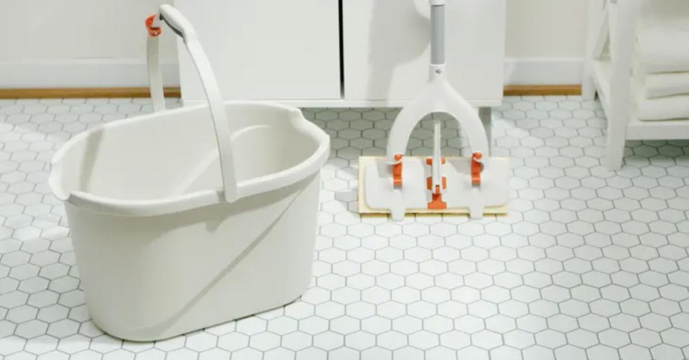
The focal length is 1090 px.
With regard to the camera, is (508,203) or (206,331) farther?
(508,203)

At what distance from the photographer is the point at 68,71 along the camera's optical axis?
2748 millimetres

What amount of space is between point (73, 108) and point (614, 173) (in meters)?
1.31

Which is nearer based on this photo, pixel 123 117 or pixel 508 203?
pixel 508 203

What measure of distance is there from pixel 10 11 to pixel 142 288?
1.19 metres

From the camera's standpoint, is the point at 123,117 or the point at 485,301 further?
the point at 123,117

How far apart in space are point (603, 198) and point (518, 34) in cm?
58

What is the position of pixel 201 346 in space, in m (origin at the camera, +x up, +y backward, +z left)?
(-0.28, -1.83, 0.24)

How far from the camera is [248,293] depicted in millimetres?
1866

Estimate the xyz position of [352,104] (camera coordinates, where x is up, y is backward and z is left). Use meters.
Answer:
(0.16, -2.27, -0.02)

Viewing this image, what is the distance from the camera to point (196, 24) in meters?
2.19

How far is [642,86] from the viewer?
227 cm

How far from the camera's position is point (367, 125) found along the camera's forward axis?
2.56 metres

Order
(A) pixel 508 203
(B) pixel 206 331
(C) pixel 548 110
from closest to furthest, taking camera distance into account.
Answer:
(B) pixel 206 331 → (A) pixel 508 203 → (C) pixel 548 110

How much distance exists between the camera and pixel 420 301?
193cm

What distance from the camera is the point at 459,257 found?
81.1 inches

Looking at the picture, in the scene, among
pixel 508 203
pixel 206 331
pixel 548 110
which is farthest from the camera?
pixel 548 110

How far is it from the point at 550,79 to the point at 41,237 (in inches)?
50.7

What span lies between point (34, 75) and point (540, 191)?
1314 mm

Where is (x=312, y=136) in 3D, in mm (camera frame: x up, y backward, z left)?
(77, -1954, 57)

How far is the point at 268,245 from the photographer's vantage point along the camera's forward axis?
1.82m

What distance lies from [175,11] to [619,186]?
104 centimetres

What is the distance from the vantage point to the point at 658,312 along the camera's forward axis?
1888 millimetres
